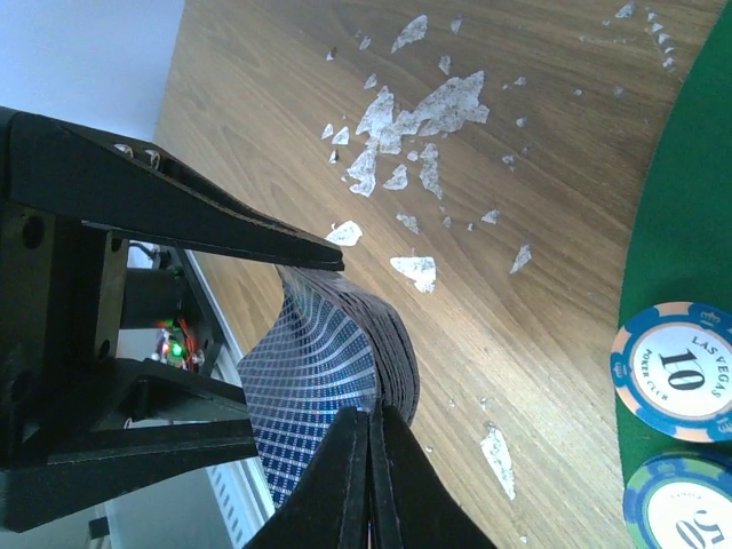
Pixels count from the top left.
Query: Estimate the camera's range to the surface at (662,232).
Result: 14.8 cm
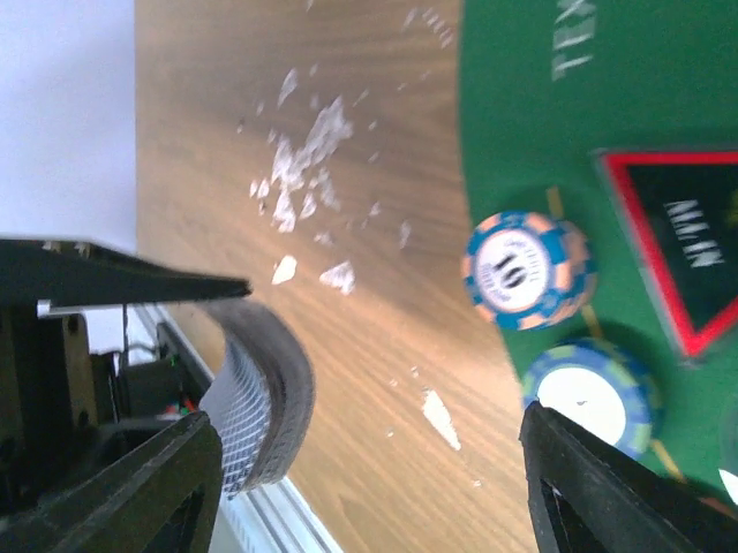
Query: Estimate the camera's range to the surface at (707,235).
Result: 11.3 cm
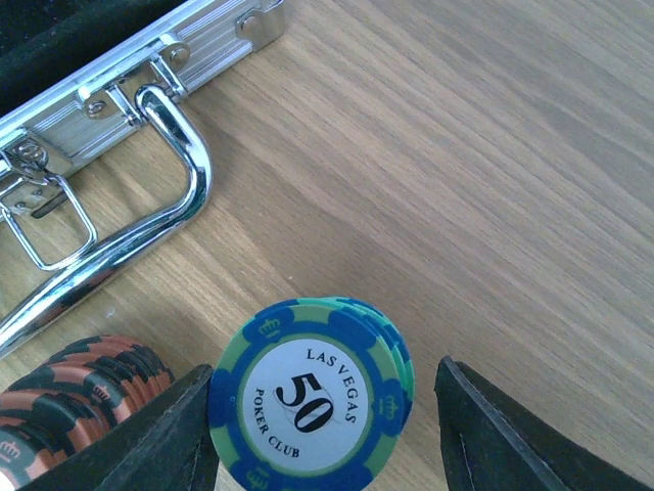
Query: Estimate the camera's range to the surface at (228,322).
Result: 12.8 cm
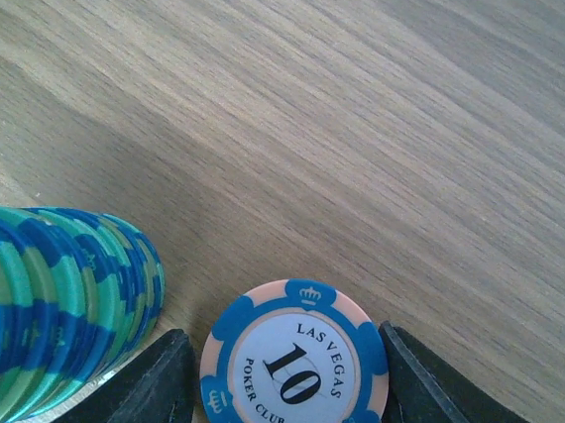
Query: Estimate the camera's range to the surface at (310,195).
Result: 10.4 cm
